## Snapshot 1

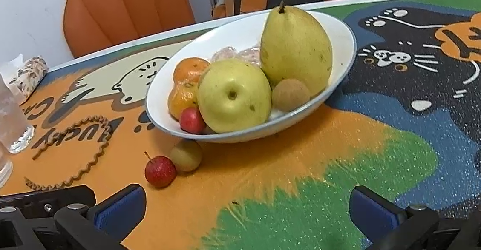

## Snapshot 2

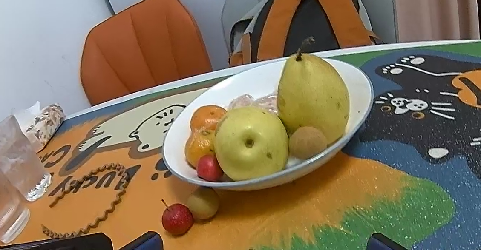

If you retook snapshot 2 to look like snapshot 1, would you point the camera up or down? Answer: Down
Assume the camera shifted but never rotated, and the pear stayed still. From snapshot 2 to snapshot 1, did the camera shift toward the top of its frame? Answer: No
